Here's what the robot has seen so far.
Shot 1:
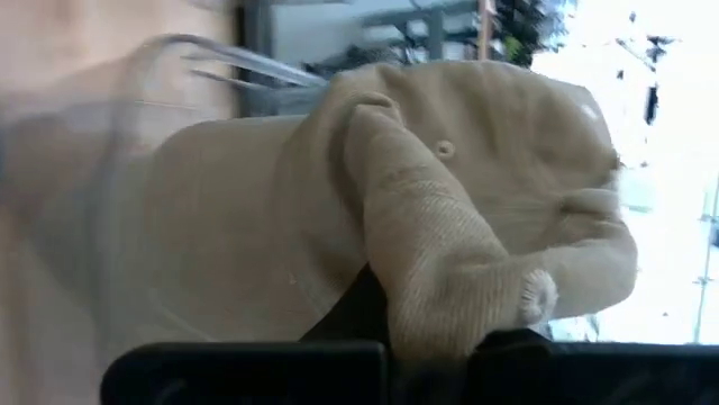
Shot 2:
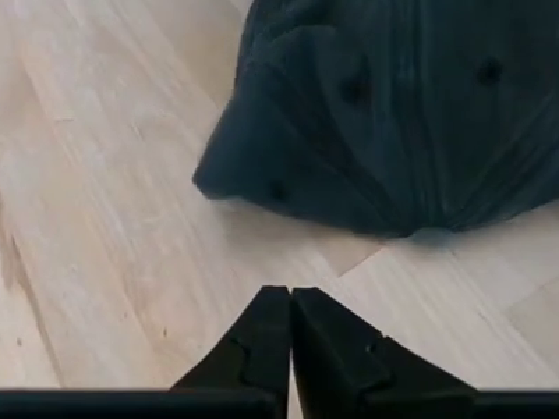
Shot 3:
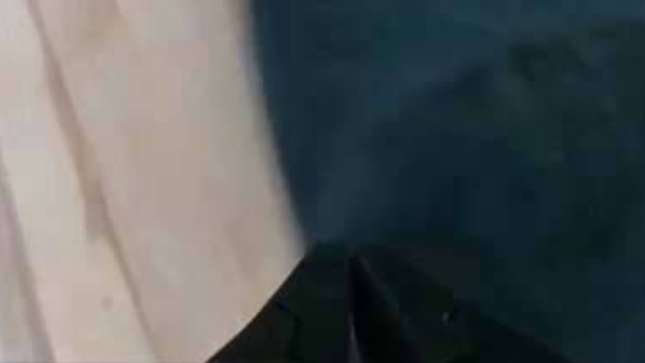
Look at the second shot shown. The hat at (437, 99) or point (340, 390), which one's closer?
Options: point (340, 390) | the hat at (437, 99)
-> point (340, 390)
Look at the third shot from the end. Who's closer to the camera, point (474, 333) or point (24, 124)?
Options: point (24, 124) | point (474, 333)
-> point (474, 333)
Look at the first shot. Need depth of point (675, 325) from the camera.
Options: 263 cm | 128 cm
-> 263 cm
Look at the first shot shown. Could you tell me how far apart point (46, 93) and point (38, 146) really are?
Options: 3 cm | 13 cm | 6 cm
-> 3 cm
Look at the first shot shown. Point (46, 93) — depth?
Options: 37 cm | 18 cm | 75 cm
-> 18 cm
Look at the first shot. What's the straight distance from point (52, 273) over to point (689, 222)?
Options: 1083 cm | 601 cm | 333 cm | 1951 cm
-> 333 cm
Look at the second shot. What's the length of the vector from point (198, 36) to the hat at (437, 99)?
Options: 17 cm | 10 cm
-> 17 cm
